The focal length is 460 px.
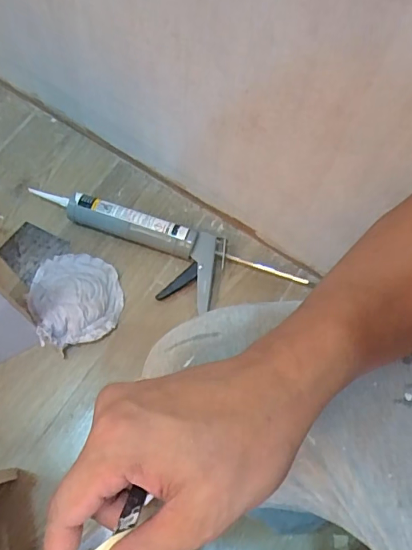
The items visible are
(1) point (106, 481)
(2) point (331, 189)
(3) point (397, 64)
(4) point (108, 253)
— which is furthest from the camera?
(4) point (108, 253)

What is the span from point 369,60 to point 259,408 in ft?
1.216

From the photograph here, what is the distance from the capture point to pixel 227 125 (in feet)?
2.101

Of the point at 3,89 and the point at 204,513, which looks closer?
the point at 204,513

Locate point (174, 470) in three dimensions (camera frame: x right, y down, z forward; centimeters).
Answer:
(-1.4, 8.5, 19.3)

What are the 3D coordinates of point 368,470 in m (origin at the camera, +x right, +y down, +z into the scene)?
(0.105, 0.127, 0.296)

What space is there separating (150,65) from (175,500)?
57.9 cm

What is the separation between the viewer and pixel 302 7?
43.8 cm

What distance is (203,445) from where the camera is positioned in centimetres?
19.8

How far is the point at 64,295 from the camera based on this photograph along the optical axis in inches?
29.50

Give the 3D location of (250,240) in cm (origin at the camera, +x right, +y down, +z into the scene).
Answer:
(8.1, -6.3, 85.8)

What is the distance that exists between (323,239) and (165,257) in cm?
28.3

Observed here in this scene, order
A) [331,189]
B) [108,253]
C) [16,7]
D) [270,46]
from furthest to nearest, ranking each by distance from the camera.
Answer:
[108,253] → [16,7] → [331,189] → [270,46]

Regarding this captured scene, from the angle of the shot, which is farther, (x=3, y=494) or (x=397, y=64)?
(x=3, y=494)

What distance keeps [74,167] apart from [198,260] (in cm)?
32.8

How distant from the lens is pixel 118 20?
589 mm

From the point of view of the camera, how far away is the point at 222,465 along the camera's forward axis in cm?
19.8

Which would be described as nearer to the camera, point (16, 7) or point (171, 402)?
point (171, 402)

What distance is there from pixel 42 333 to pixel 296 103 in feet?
1.596

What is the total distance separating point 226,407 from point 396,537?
0.584 ft

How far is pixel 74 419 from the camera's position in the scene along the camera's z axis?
2.415 feet

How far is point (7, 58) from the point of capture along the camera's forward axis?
0.827 metres

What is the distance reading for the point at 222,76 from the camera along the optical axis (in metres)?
0.567
